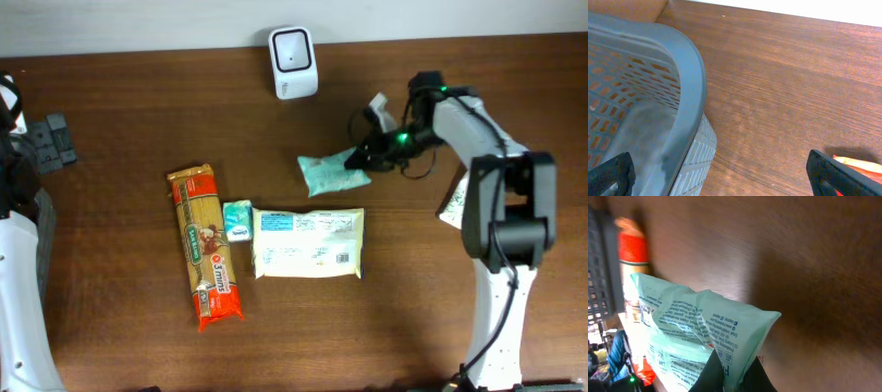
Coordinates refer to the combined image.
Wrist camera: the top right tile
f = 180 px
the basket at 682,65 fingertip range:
69 mm
